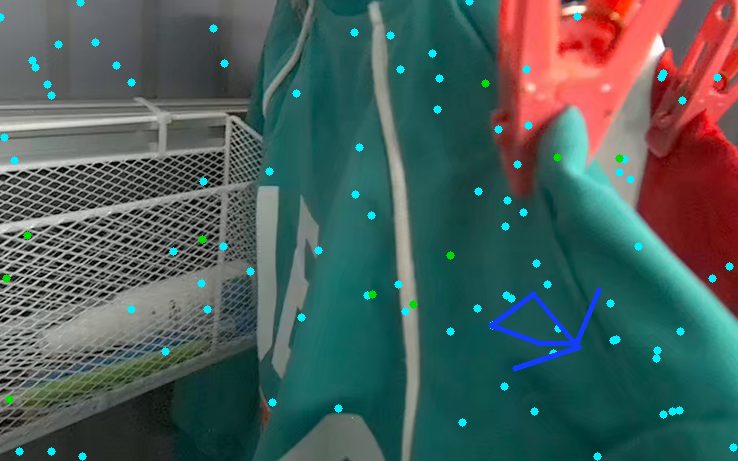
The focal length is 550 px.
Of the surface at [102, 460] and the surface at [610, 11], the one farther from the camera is the surface at [102, 460].
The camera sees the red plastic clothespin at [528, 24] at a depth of 8.7 cm.
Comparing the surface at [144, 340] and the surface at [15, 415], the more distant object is the surface at [144, 340].
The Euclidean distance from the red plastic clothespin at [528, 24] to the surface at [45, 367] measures 29.9 cm.
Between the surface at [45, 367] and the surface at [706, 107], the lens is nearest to the surface at [706, 107].
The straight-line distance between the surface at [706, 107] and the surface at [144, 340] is 29.9 cm.
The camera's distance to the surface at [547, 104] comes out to 9.4 cm.
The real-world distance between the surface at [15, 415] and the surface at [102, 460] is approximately 22.5 cm.
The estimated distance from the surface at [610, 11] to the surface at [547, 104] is 1.8 cm.
